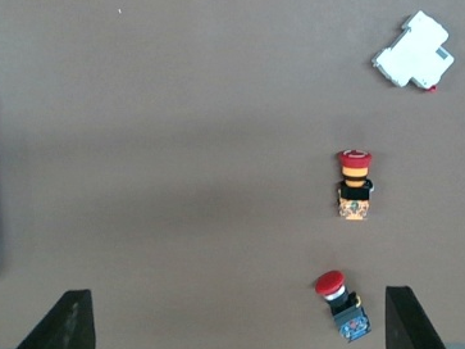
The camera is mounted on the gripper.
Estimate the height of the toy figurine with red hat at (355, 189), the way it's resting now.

about 3.0 cm

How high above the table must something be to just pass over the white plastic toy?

about 3.3 cm

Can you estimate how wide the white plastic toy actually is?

about 8.0 cm

